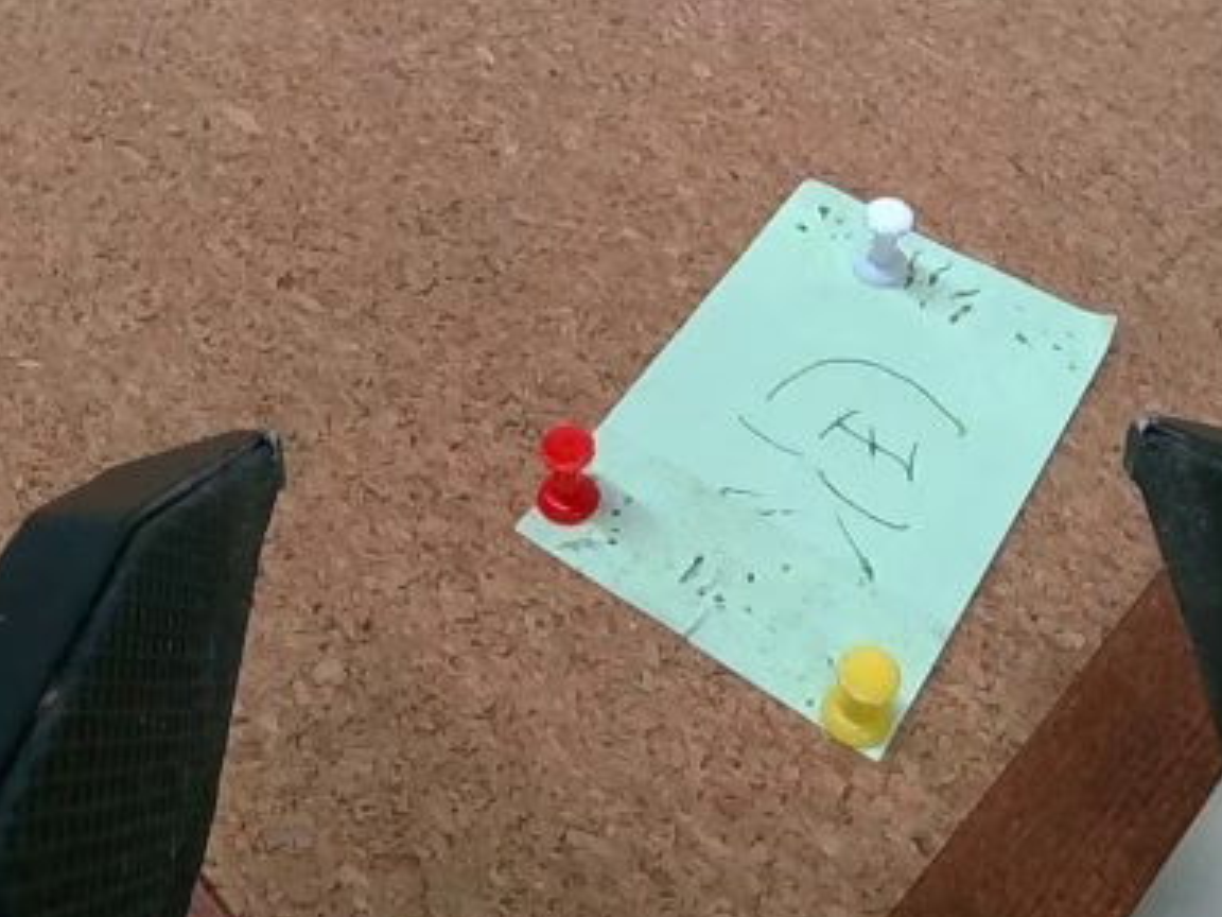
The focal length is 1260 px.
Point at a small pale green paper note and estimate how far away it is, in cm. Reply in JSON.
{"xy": [838, 469], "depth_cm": 16.2}
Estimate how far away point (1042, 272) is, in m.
0.184
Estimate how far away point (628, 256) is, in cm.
18.2
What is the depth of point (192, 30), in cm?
20.8
